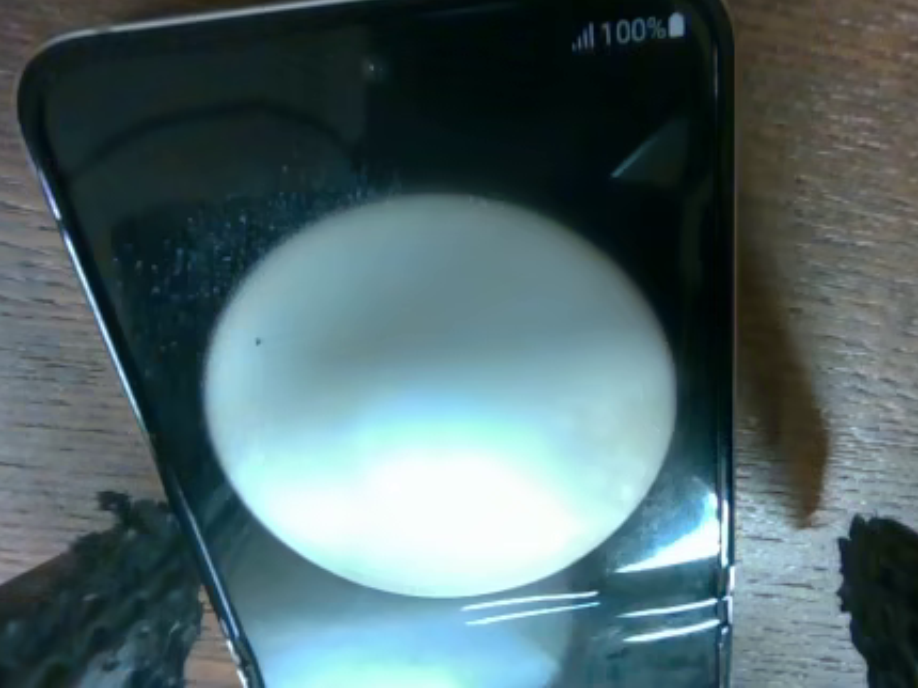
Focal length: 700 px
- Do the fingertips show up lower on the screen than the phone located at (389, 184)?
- Yes.
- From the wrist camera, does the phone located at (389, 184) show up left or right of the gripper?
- The answer is left.
